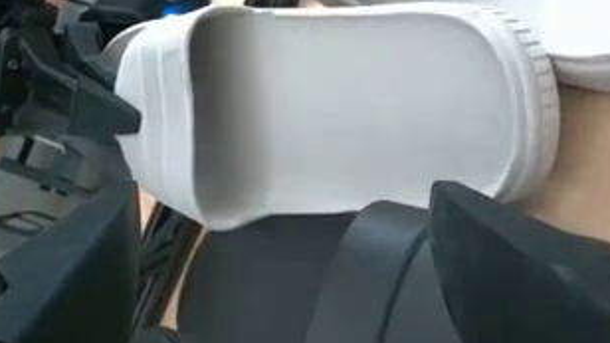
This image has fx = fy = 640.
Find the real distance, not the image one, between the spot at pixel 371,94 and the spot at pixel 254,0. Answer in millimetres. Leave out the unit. 485
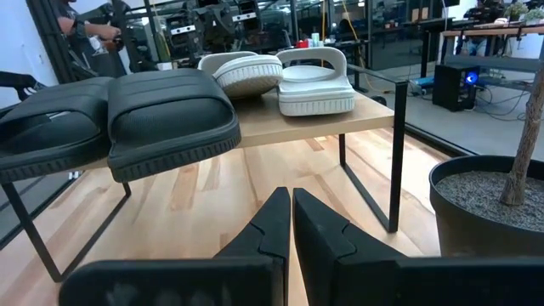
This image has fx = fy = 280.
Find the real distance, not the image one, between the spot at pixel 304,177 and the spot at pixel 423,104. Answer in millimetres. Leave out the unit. 3563
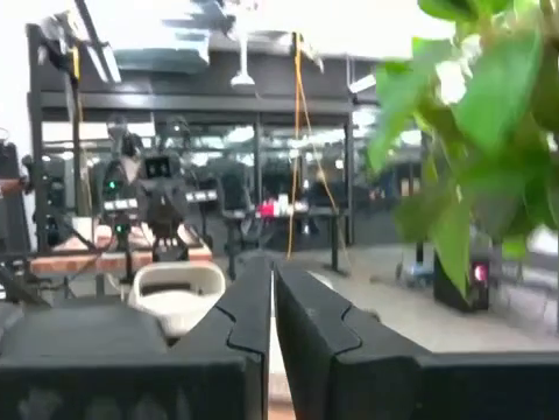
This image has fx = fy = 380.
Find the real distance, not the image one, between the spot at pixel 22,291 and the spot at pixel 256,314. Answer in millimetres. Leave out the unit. 704
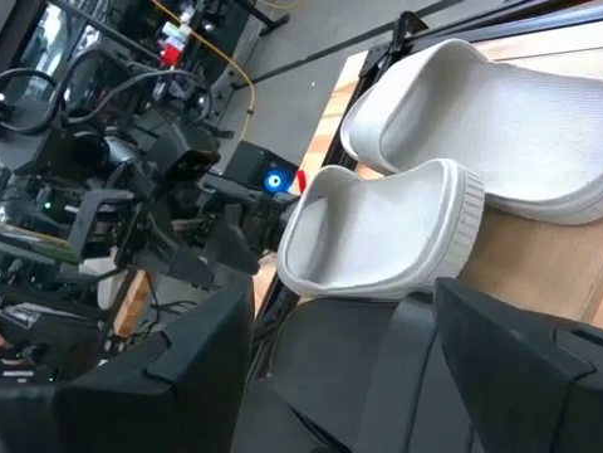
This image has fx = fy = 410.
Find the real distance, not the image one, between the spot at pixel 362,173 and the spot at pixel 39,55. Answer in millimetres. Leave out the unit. 4789
